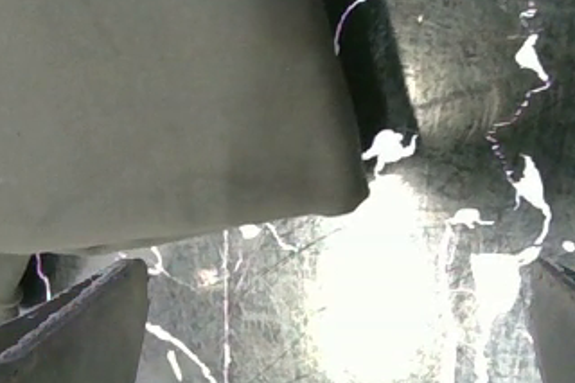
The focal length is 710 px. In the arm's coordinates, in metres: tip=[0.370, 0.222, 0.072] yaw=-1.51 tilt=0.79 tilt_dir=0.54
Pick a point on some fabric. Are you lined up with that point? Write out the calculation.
Fabric: pixel (44, 26)
Spot straight below the gripper: (423, 218)
Error right in the image ~ -0.092 m
Error up in the image ~ 0.055 m
Image right, in the arm's axes = (cos(yaw), sin(yaw)) = (cos(-1.51), sin(-1.51)) = (0.061, -0.998)
Image up, in the arm's axes = (-sin(yaw), cos(yaw)) = (0.998, 0.061)
Move = error right * image right + error up * image up = -0.092 * (0.061, -0.998) + 0.055 * (0.998, 0.061) = (0.049, 0.095) m
Goal = tip + move = (0.370, 0.222) + (0.049, 0.095) = (0.419, 0.317) m
Distance to move = sqrt(0.049**2 + 0.095**2) = 0.107 m
Lined up (within 0.02 m)? 0.107 >= 0.02, so no
